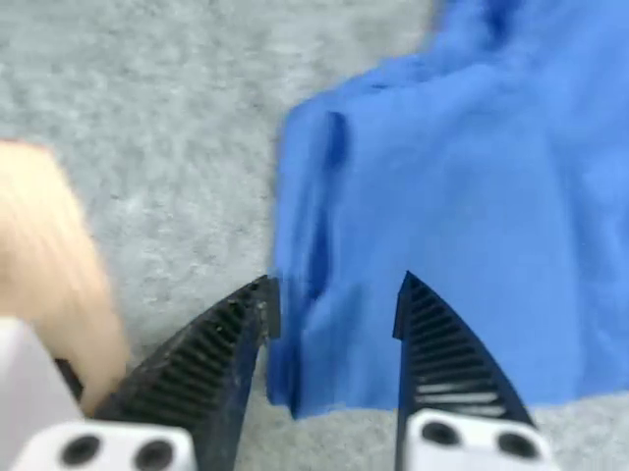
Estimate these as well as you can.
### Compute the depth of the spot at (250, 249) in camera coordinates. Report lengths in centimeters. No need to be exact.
Around 13 cm.

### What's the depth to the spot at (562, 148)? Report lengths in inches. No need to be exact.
5 in.

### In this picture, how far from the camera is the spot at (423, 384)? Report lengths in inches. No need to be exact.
Depth: 3 in.

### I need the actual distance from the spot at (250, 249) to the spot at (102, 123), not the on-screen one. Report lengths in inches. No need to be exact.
That's roughly 2 in.

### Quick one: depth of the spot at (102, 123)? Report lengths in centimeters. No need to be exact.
Around 11 cm.

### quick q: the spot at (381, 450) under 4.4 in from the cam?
No

